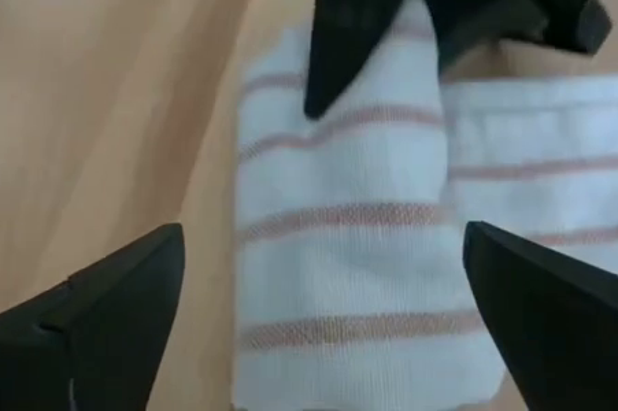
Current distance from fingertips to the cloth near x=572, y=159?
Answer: approx. 145 millimetres
